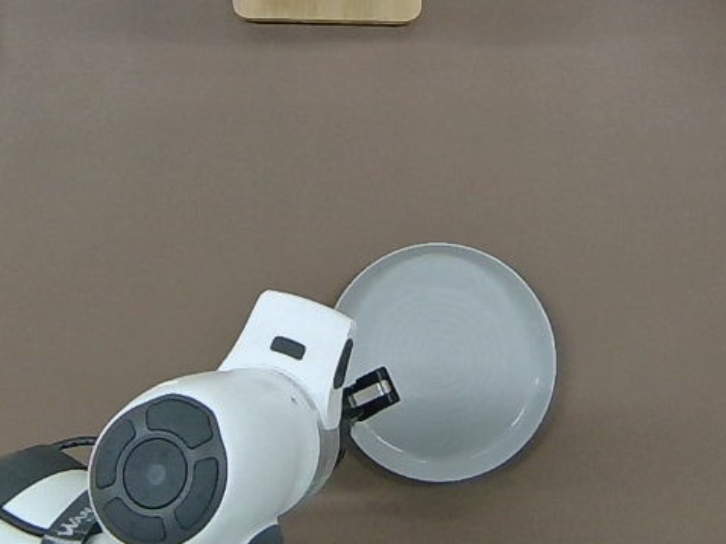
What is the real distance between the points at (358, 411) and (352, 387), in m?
0.017
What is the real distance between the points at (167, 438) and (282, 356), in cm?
14.7
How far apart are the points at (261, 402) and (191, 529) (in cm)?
8.3
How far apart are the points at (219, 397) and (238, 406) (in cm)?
1.2
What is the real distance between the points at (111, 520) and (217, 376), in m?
0.091
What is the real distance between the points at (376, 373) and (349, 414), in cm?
4.9
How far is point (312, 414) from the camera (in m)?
0.615
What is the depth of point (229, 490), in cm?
50.1
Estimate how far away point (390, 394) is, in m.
0.743
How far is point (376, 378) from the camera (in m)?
0.747
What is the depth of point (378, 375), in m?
0.749
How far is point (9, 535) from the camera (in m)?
0.544
